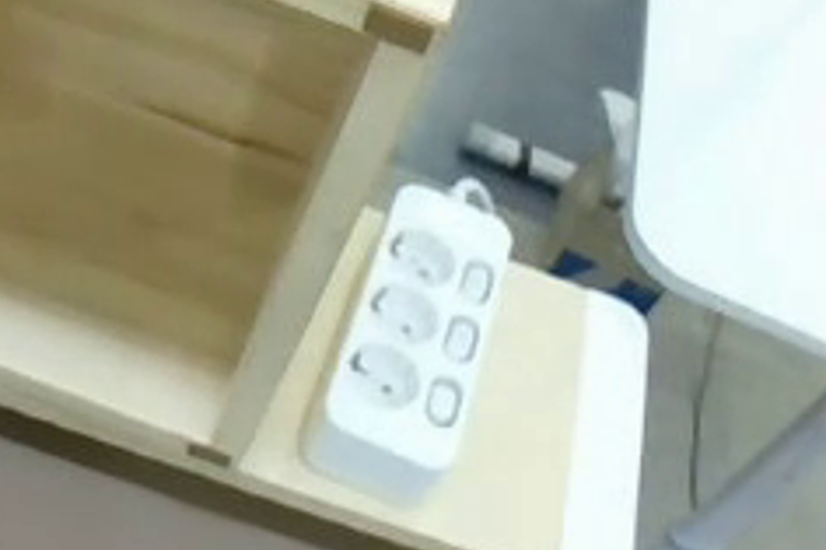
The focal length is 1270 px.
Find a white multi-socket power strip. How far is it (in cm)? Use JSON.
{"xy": [390, 422], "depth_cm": 59.6}
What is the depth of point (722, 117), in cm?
100.9
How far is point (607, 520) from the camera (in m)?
0.65
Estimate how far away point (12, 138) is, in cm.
65.6
